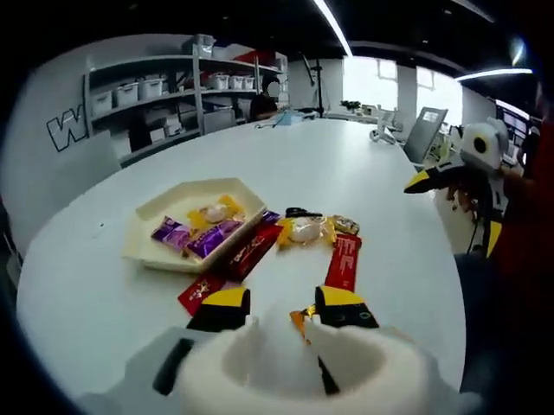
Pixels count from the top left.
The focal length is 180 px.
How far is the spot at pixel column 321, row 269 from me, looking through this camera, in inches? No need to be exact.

The spot at pixel column 321, row 269 sits about 7 inches away.

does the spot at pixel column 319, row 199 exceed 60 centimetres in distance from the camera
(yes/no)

No

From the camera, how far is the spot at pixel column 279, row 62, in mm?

Roughly 3477 millimetres.

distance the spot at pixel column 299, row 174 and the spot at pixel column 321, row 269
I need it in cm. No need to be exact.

It comes to 25 centimetres.

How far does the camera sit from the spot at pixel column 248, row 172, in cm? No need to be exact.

42 centimetres, roughly.

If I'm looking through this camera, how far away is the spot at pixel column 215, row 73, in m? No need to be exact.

About 2.43 metres.

